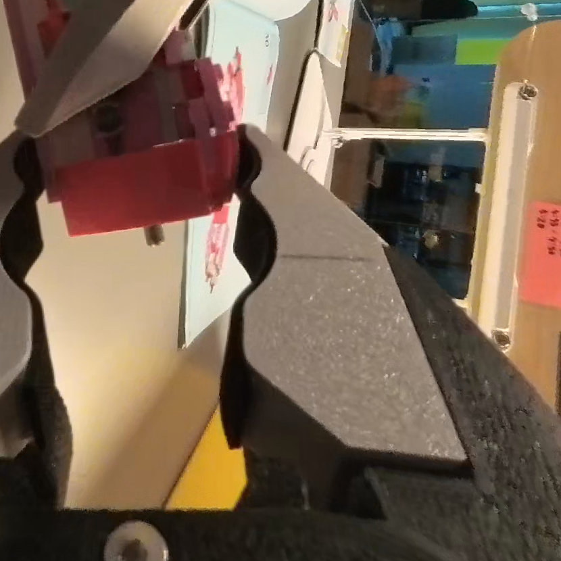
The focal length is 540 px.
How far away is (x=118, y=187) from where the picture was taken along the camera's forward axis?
11.1 cm

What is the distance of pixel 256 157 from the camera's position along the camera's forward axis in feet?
0.39

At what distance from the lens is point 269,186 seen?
0.359ft

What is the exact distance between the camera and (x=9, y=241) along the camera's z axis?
8.9cm

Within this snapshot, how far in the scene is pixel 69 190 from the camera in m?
0.11

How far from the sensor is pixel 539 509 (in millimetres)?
72

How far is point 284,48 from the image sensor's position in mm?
410

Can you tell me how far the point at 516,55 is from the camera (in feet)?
1.59
